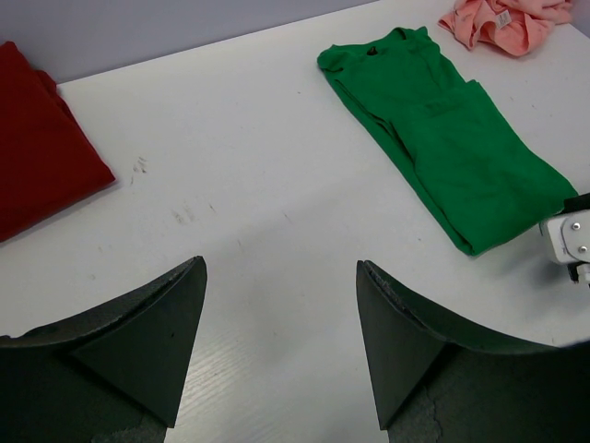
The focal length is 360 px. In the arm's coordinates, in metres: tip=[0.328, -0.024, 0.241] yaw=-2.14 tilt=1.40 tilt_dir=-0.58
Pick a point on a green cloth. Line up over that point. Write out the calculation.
Green cloth: pixel (484, 186)
Going straight down, the gripper lands at: (263, 359)
Error right in the image ~ 0.274 m
Error up in the image ~ 0.219 m
Image right, in the arm's axes = (cos(yaw), sin(yaw)) = (cos(-2.14), sin(-2.14)) = (-0.539, -0.842)
Image up, in the arm's axes = (-sin(yaw), cos(yaw)) = (0.842, -0.539)
Move = error right * image right + error up * image up = 0.274 * (-0.539, -0.842) + 0.219 * (0.842, -0.539) = (0.037, -0.349) m
Goal = tip + move = (0.328, -0.024) + (0.037, -0.349) = (0.365, -0.373) m
Length of the move = sqrt(0.037**2 + (-0.349)**2) = 0.351 m
Lined up before the move (within 0.02 m)? 0.351 >= 0.02, so no
